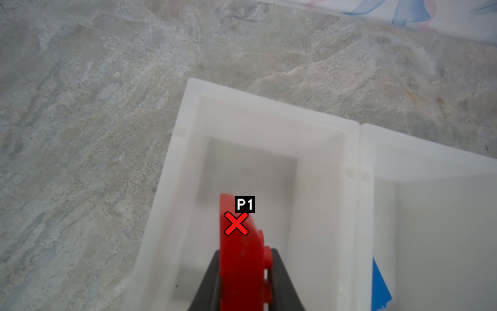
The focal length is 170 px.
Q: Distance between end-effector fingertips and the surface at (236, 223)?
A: 1.2 inches.
